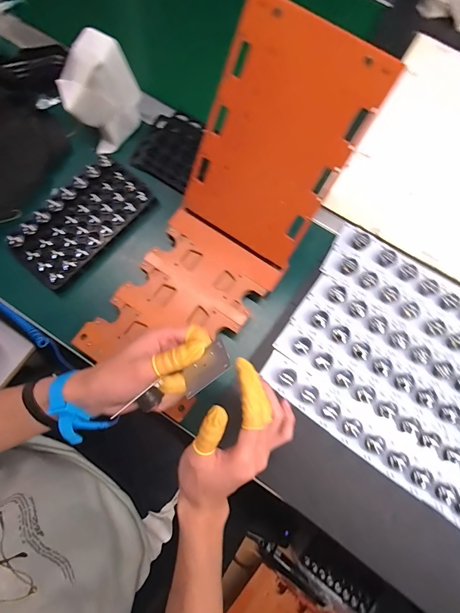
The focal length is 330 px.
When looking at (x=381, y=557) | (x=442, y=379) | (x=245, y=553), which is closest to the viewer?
(x=381, y=557)

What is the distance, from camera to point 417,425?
0.42 metres

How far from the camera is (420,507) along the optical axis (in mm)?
410

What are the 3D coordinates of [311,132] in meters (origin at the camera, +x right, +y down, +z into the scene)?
(0.084, -0.181, 0.347)

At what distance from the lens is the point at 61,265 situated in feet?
1.50

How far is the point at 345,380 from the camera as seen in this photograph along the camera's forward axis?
435 mm

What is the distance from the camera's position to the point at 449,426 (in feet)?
1.42

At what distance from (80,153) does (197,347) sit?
0.40 meters

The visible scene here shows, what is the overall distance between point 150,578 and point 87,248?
1.718 ft

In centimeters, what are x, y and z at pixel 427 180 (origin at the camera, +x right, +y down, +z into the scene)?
(30.4, -19.4, 51.5)

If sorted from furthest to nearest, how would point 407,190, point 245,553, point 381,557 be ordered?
1. point 245,553
2. point 407,190
3. point 381,557

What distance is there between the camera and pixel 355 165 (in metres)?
0.52

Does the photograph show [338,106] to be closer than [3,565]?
No

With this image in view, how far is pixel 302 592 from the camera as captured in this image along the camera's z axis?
2.741 ft

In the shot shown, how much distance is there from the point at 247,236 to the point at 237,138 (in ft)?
0.38

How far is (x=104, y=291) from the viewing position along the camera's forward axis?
1.587ft

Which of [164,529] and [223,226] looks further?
[164,529]

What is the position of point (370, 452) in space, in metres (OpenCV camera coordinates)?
(0.177, 0.184, 0.421)

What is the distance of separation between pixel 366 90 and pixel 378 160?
0.23 meters

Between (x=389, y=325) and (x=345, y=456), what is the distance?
0.18 m

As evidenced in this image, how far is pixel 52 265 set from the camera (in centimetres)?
45.4

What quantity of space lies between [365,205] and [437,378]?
0.27 m
